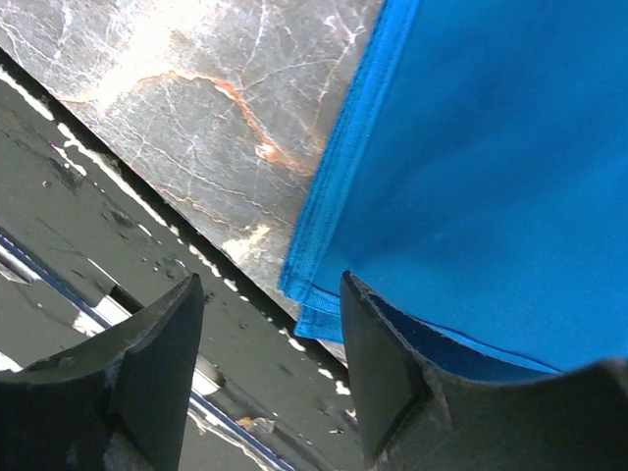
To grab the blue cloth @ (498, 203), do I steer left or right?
right
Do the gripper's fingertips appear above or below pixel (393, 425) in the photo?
above
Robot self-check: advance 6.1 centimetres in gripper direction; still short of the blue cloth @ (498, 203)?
nope
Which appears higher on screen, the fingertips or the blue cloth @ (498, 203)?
the blue cloth @ (498, 203)
